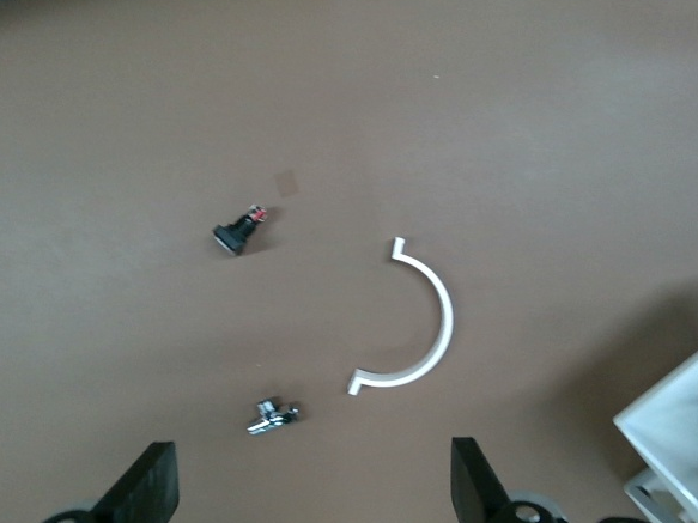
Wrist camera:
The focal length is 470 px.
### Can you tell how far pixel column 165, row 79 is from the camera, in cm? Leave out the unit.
55.9

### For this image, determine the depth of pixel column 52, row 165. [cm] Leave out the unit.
56.6

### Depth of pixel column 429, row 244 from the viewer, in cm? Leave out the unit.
55.7

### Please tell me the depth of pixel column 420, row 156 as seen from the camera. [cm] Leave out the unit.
55.4

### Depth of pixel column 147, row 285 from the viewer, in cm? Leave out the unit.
56.8

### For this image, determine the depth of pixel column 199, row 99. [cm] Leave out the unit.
55.9

